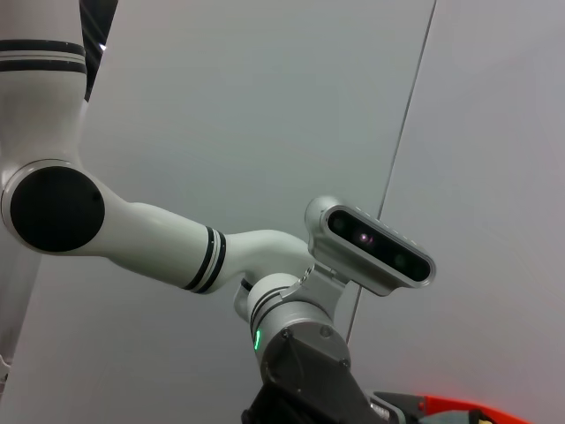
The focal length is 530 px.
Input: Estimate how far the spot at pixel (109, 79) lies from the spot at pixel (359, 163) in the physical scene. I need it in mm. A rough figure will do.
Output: About 342 millimeters.
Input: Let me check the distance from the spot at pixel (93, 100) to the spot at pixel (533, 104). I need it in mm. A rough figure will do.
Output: About 583 millimeters.
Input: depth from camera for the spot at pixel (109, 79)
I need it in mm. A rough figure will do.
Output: About 693 millimeters.
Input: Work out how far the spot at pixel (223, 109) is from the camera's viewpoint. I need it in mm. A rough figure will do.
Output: About 702 millimeters.
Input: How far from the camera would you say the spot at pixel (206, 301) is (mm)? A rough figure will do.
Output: About 681 millimeters.
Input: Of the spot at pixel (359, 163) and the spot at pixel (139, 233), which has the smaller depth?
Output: The spot at pixel (139, 233).
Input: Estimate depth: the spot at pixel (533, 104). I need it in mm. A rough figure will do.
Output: About 730 millimeters.
